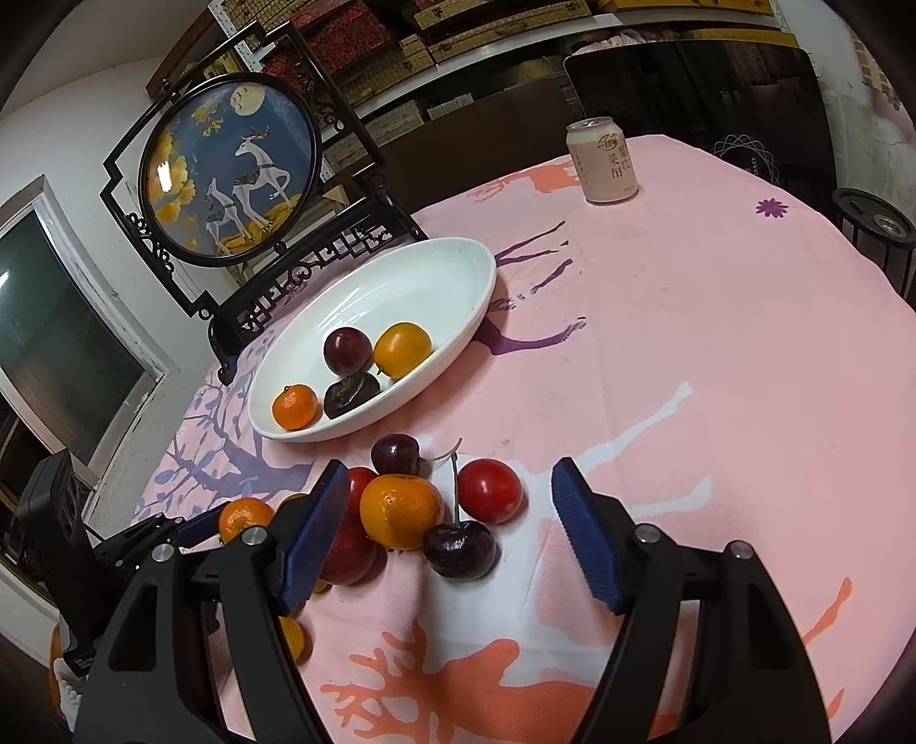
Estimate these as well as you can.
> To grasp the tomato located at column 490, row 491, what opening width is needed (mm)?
~29 mm.
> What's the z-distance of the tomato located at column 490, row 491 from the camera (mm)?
~143 mm.
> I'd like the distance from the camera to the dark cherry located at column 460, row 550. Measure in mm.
~129 mm.
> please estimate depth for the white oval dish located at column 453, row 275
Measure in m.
~0.324 m.
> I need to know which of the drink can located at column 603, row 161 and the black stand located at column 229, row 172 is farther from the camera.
The black stand.
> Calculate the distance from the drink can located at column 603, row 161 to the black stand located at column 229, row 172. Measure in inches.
~19.3 in.
